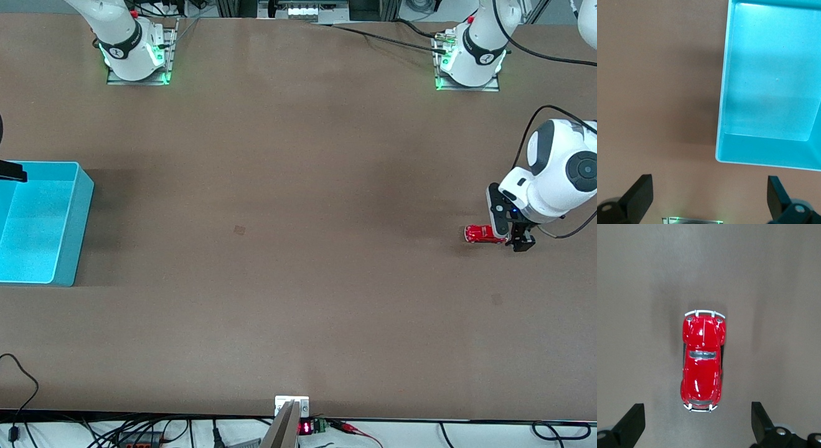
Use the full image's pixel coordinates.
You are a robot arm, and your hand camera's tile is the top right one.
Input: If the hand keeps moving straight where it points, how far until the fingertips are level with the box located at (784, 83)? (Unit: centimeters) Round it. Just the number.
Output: 28
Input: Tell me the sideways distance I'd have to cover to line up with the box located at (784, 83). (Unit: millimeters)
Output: right 147
